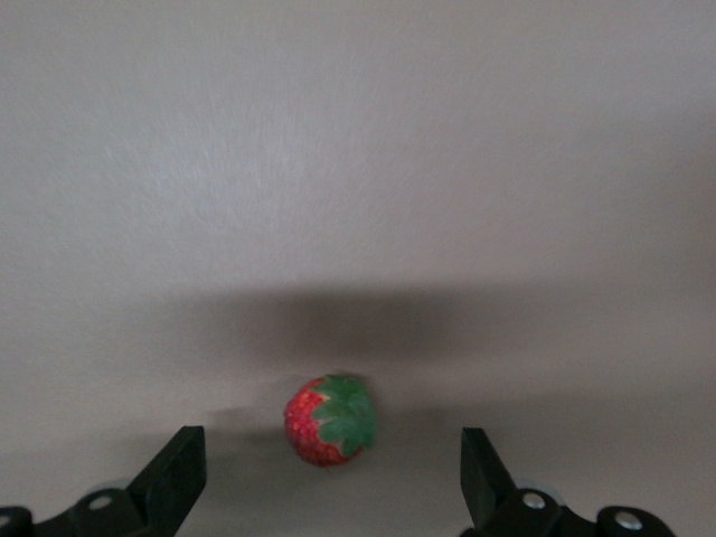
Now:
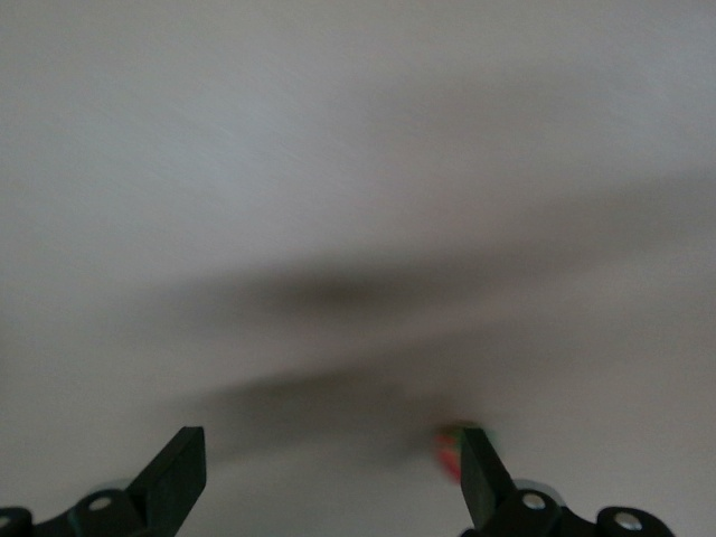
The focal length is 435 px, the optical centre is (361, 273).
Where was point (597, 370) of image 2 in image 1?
hidden
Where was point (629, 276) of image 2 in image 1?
[539, 331]
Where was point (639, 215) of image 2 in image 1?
[558, 248]
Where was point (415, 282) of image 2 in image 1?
[227, 303]
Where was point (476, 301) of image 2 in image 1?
[313, 340]
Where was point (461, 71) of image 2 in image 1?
[316, 24]
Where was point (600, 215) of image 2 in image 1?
[502, 241]
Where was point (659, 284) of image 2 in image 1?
[581, 346]
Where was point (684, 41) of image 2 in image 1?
[630, 26]
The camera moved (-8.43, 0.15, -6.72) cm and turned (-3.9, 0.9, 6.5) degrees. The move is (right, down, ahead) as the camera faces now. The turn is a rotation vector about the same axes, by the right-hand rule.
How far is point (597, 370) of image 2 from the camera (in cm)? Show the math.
In image 1: hidden, so can't triangulate
Estimated depth ≈ 26.3 cm
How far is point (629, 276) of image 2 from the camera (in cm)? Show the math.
In image 1: (539, 331)
Lens distortion: small
With the camera's turn undone = (539, 331) rotated by (3.9, -0.9, -6.5) degrees = (534, 281)
Parallax in x = 534 − 629 = -95 px
Pixels from centre = 534 − 361 = 173 px
Depth = (focal length × move right − pixels from centre × move ahead) / parallax = (435 × (-8.43) − 173 × (-6.72)) / (-95) = (-3667.05 − (-1162.56)) / (-95) = -2504.49 / (-95) = 26.4 cm
